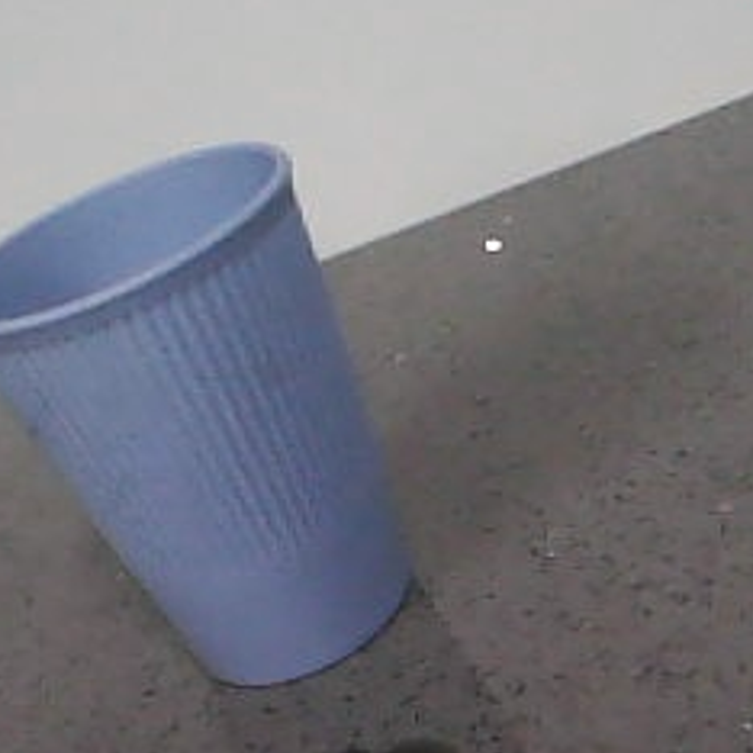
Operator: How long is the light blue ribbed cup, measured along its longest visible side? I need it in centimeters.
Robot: At its longest, the light blue ribbed cup measures roughly 12.4 cm.
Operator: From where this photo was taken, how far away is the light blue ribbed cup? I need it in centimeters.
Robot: From the lens, the light blue ribbed cup is about 30.8 cm away.
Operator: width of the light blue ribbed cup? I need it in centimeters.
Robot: The light blue ribbed cup has a width of 6.6 cm.
